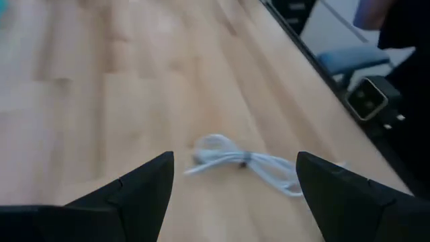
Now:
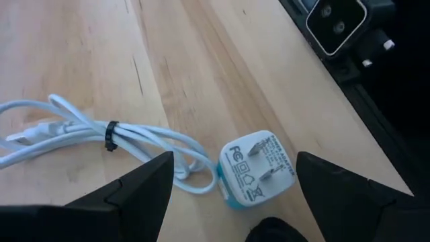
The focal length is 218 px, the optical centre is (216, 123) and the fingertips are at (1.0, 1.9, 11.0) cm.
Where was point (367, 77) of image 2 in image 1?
[389, 135]
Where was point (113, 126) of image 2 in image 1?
[249, 154]
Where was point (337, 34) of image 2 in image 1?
[368, 108]
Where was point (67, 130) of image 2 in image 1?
[224, 154]
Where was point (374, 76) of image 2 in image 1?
[393, 134]
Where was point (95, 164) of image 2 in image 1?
[232, 176]
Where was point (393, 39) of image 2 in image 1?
[403, 114]
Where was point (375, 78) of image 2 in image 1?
[394, 136]
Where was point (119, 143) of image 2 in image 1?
[252, 165]
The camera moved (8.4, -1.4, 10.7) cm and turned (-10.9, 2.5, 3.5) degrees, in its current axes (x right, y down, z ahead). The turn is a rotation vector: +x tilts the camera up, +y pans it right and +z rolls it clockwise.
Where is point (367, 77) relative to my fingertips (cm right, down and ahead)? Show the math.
Same point in image 1: (389, 135)
Lens distortion: small
With the camera's turn undone = (389, 135) rotated by (10.9, -2.5, -3.5) degrees = (375, 83)
Disparity in x = 375 - 367 = 8 px, too small to triangulate
Estimated depth ≈ 17.2 cm
Right of the camera = (x - centre x) · depth / focal length = (367 - 216) · 17.2 / 218 = 11.9 cm
Down from the camera = (y - centre y) · depth / focal length = (77 - 123) · 17.2 / 218 = -3.6 cm
From the fingertips = (right, down, depth) - fingertips = (11.9, -3.6, 17.2) - (1.0, 1.9, 11.0) = (10.9, -5.5, 6.2) cm
Would the fingertips close on that exact spot? no
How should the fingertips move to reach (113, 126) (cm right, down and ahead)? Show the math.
Same point in image 1: (249, 154)
Lens distortion: small
With the camera's turn undone = (249, 154) rotated by (10.9, -2.5, -3.5) degrees = (240, 111)
Disparity in x = 240 - 113 = 127 px
Pixels from centre = 240 - 216 = 24 px
Depth = (focal length · move right - pixels from centre · move ahead) / disparity = (218 · 8.4 - 24 · 10.7) / 127 = (1831.2 - 256.8) / 127 = 1574.4 / 127 = 12.4 cm
Right of the camera = (x - centre x) · depth / focal length = (113 - 216) · 12.4 / 218 = -5.9 cm
Down from the camera = (y - centre y) · depth / focal length = (126 - 123) · 12.4 / 218 = 0.2 cm
From the fingertips = (right, down, depth) - fingertips = (-5.9, 0.2, 12.4) - (1.0, 1.9, 11.0) = (-6.9, -1.7, 1.4) cm
Would the fingertips close on that exact spot? no
